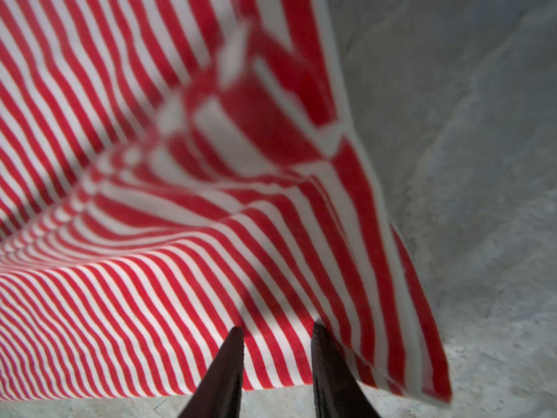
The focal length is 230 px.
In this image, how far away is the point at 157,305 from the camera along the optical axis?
107 mm

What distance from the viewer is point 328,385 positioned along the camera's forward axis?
0.064 metres

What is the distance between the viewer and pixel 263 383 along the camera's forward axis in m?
0.106

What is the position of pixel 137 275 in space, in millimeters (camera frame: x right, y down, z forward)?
(-62, 28, 103)

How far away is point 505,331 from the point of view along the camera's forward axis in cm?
8.1

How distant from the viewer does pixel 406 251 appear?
0.252ft

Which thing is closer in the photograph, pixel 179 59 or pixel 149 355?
pixel 179 59

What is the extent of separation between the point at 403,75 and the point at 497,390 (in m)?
0.112

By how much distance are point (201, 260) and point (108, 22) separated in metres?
0.077

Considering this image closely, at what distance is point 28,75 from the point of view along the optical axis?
0.078 m

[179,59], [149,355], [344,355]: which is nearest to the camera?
[179,59]

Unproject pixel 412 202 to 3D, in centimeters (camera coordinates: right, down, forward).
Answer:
(4.0, -0.2, 7.1)

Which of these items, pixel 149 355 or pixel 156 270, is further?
pixel 149 355

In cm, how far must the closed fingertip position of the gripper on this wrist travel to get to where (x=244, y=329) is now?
1.2

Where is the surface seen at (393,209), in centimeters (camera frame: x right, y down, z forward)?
(3.5, 0.0, 7.3)

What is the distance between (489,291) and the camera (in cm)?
7.6

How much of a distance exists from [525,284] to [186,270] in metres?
0.116

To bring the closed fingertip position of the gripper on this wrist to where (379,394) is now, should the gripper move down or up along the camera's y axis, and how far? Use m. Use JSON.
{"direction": "down", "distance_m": 0.026}

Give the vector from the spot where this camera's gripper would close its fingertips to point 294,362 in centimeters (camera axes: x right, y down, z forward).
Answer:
(0.9, 1.0, 0.4)

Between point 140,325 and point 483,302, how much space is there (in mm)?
143

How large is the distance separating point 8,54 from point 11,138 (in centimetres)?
2.8

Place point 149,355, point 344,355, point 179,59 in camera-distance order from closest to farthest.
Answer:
point 179,59, point 344,355, point 149,355

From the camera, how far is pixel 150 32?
0.066 meters

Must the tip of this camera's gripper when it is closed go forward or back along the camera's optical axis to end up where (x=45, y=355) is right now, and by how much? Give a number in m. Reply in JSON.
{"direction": "forward", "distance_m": 0.055}

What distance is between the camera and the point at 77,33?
70mm

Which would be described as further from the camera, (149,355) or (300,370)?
(149,355)

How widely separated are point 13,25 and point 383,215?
0.129 m
